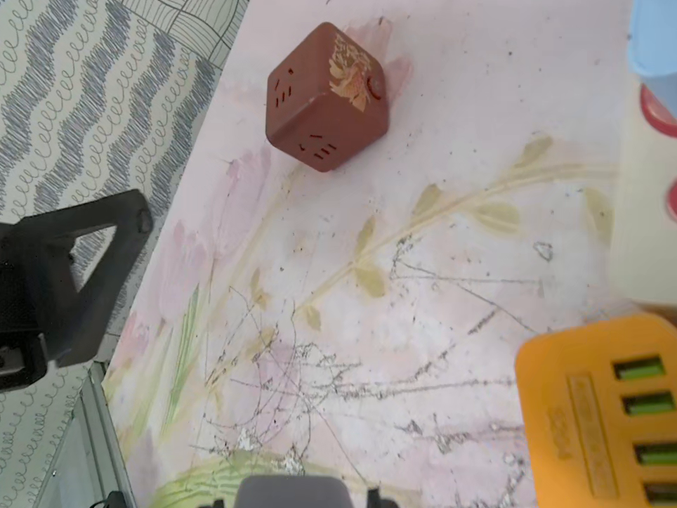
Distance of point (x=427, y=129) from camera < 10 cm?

no

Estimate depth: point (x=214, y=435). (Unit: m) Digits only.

0.346

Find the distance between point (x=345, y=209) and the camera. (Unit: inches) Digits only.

12.2

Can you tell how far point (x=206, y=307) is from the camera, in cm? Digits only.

41.0

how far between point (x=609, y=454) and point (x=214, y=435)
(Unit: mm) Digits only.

274

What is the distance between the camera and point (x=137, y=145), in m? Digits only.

0.547

